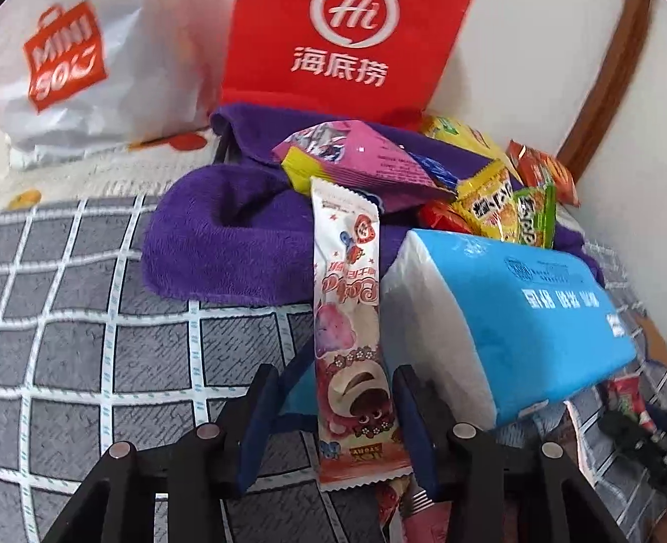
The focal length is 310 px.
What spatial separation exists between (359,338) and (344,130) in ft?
0.431

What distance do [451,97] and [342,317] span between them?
46.2 centimetres

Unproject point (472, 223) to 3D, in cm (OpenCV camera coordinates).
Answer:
(11.0, -3.9, 22.5)

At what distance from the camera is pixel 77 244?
0.444 ft

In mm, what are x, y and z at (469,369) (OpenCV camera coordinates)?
(44, 31, 88)

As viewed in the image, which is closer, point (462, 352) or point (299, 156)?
point (462, 352)

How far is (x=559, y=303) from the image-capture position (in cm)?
11.5

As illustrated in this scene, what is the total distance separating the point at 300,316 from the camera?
5.75 inches

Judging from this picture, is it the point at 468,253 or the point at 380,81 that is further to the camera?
the point at 380,81

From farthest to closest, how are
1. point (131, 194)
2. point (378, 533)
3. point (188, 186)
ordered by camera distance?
1. point (131, 194)
2. point (188, 186)
3. point (378, 533)

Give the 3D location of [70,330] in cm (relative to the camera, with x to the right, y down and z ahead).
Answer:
(-12.4, 2.5, 10.3)

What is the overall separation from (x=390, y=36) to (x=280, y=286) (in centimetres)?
27.8

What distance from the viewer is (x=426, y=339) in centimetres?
11.0

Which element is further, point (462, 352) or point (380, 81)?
point (380, 81)

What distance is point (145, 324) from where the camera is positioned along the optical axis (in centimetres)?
12.1

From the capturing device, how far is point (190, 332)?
0.125m

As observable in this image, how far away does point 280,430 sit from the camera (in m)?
0.105

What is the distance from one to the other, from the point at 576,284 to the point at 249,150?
24.7 centimetres

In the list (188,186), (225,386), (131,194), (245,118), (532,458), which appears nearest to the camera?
(532,458)

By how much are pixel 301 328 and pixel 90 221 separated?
0.148 meters

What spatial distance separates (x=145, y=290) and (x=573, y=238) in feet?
1.171

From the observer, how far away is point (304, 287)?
141 mm

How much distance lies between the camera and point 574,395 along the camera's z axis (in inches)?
3.71
